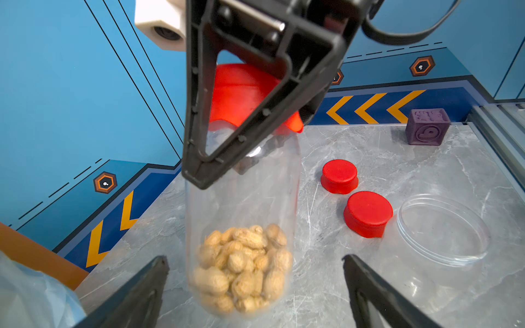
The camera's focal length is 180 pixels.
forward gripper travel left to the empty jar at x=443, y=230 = 6.1 cm
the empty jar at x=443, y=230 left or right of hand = right
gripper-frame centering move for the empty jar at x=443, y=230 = 17.1 cm right and 4.0 cm down
